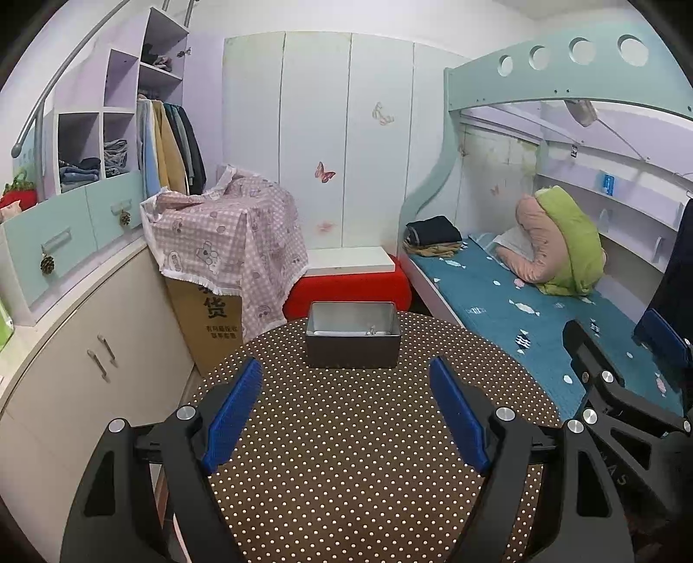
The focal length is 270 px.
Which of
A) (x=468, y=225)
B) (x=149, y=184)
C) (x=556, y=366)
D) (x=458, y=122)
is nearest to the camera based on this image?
(x=556, y=366)

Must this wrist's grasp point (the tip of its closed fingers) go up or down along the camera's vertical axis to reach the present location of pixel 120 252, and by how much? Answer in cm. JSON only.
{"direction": "up", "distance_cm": 18.3}

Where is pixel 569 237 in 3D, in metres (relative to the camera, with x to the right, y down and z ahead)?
(1.218, -0.289, 1.076)

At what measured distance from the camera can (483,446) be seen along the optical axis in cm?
6.2

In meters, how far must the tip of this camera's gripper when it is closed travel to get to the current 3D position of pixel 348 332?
0.269

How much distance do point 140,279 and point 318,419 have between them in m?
0.898

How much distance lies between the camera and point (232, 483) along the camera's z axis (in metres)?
0.236

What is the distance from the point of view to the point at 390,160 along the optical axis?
1.539 metres

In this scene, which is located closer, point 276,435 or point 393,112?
point 276,435

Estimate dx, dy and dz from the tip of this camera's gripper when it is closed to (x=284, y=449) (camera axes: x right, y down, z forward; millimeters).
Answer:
(-80, 165, 159)

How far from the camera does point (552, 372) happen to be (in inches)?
28.24

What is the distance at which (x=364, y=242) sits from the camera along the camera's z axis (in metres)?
1.796

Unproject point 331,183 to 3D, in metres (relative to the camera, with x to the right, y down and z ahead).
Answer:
(-0.099, -0.666, 1.574)

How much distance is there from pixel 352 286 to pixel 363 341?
1.134m

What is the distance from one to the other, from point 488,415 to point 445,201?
6.099 ft

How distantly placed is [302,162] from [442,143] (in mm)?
917

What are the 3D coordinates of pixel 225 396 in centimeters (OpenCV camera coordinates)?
(-4.3, 3.7, 8.2)

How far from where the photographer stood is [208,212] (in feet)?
2.840

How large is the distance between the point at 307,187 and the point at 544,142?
1903 mm

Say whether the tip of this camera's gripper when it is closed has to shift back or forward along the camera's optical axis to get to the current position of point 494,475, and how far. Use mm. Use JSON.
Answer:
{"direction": "back", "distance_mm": 82}

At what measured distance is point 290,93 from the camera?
4.099 feet

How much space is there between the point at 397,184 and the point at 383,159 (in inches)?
7.49

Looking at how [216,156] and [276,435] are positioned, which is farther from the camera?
[216,156]

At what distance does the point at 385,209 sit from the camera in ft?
5.578

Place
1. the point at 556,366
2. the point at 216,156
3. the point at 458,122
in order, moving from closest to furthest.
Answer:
1. the point at 556,366
2. the point at 216,156
3. the point at 458,122

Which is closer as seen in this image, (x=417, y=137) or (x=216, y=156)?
(x=216, y=156)

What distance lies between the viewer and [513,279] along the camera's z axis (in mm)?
1338
